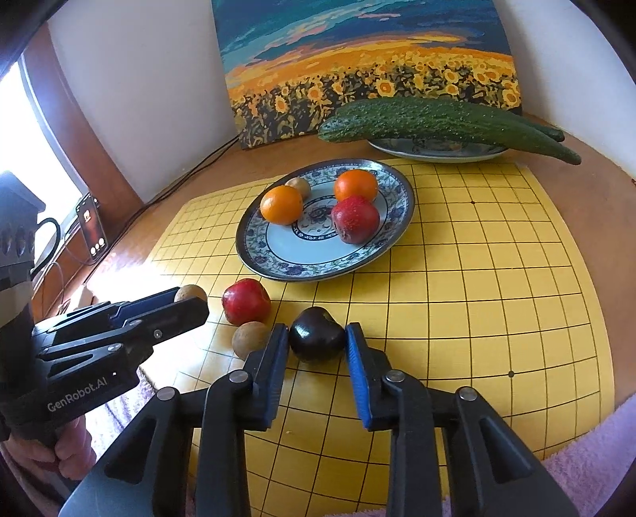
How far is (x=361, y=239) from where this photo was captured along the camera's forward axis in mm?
160

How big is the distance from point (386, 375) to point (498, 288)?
99mm

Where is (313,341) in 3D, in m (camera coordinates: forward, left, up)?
(0.111, 0.003, -0.035)

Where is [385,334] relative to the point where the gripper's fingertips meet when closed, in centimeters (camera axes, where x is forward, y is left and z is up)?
(0.0, -3.5, -0.1)

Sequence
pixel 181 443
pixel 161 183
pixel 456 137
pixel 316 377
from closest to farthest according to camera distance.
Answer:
pixel 181 443 → pixel 316 377 → pixel 456 137 → pixel 161 183

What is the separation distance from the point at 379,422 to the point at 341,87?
0.402m

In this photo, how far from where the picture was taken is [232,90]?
350 mm

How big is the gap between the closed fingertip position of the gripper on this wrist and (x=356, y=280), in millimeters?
46

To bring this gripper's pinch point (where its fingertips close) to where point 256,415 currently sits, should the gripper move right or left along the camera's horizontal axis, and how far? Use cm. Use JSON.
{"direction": "left", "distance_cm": 2.1}

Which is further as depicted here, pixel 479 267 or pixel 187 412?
pixel 479 267

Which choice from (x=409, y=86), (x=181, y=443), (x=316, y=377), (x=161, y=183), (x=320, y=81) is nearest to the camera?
(x=181, y=443)

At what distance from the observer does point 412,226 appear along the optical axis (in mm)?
172

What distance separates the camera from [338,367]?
0.125 meters

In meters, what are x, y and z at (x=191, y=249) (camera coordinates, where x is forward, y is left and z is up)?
(0.245, 0.142, 0.019)

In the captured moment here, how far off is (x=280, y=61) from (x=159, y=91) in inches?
11.10

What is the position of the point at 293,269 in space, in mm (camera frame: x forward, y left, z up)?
(170, 18, -2)

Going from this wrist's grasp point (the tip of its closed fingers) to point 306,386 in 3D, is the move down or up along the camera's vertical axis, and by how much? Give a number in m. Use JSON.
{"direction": "down", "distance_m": 0.029}

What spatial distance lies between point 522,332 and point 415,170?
0.576 feet

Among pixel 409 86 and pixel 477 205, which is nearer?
pixel 477 205

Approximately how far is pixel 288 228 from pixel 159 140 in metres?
0.459

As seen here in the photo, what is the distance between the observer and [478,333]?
11.1cm

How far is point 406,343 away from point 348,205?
9.2cm

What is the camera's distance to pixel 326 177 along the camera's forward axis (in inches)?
9.31

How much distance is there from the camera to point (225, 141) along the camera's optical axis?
1.553 feet

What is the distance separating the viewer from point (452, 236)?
0.510ft

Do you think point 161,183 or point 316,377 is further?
point 161,183

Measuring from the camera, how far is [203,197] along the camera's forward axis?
0.327 m
